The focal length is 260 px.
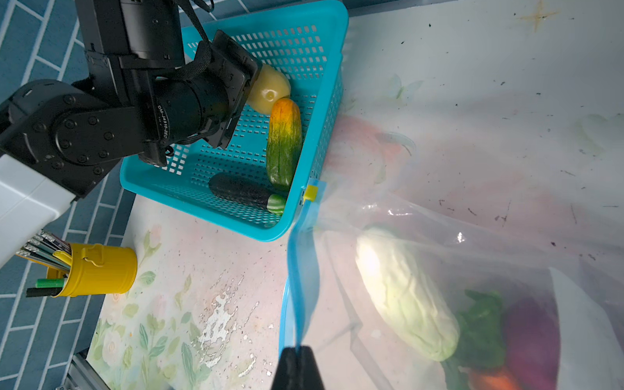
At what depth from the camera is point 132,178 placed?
423 mm

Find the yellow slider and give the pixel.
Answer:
(311,193)

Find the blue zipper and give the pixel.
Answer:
(295, 289)

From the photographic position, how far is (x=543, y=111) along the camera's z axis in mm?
297

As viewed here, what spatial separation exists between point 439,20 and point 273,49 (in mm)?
222

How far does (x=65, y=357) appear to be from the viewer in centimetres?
53.7

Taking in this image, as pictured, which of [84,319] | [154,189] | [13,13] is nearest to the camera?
[154,189]

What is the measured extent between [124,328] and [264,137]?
0.462m

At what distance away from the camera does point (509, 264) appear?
0.276 meters

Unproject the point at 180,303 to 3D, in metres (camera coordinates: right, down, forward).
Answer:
(-0.238, 0.184, 0.449)

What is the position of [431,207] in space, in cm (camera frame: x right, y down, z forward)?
(13.6, 1.4, 31.7)

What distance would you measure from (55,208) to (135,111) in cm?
8.3

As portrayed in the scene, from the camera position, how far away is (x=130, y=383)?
0.457m

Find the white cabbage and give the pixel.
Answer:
(405,305)

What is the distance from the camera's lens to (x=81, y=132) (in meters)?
0.167

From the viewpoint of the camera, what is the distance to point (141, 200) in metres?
0.567

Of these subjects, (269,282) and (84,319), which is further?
(84,319)

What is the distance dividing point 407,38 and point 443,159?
6.69 inches

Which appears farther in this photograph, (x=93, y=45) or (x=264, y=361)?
(x=264, y=361)

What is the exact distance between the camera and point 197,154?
509mm
